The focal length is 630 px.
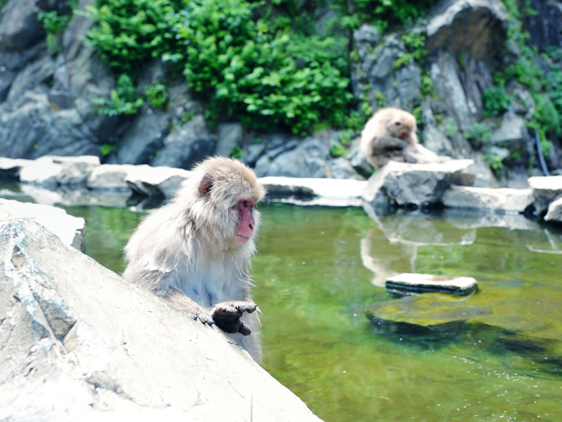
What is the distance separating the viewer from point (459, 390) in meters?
3.67

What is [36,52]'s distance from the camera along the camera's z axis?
53.6ft

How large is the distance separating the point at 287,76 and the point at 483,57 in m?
4.49

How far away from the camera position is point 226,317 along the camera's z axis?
262 cm

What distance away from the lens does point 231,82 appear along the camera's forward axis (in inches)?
549

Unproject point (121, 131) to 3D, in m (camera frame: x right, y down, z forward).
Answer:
(-3.82, -1.91, 15.12)

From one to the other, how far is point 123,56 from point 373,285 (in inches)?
436

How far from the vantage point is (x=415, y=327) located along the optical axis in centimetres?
471

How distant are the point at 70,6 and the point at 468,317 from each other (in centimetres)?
1465

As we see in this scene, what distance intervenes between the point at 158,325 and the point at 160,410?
0.51 metres

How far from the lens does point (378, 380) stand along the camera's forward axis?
3.84 metres

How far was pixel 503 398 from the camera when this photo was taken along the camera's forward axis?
357 cm

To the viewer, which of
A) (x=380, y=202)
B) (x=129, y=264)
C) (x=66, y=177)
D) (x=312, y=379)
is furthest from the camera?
(x=66, y=177)

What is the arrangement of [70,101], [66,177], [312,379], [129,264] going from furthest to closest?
1. [70,101]
2. [66,177]
3. [312,379]
4. [129,264]

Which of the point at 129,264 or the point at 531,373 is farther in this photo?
the point at 531,373

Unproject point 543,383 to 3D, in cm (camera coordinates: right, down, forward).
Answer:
(154, 102, 373)

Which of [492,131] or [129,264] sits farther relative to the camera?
[492,131]

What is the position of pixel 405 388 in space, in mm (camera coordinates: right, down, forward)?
(733, 1042, 3716)

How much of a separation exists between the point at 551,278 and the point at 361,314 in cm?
215

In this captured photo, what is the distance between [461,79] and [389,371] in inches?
447

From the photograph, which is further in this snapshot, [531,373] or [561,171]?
[561,171]

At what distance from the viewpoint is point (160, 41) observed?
14.6 metres

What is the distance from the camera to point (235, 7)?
14673mm
